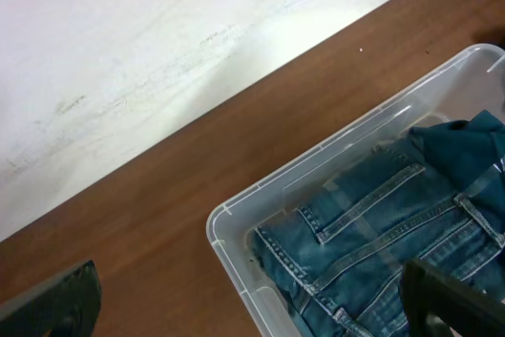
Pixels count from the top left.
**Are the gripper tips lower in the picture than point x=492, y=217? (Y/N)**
Y.

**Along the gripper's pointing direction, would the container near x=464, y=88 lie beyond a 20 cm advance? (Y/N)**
Y

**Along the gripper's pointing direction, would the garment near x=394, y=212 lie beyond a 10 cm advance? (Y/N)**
Y

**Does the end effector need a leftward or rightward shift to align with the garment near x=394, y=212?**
Right!

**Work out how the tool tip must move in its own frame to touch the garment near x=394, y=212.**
It's 15.8 cm to the right, 12.3 cm down and 21.2 cm forward in the gripper's frame.

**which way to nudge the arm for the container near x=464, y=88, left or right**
From what I can see, right.

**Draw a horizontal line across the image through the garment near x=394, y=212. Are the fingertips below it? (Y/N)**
Y.

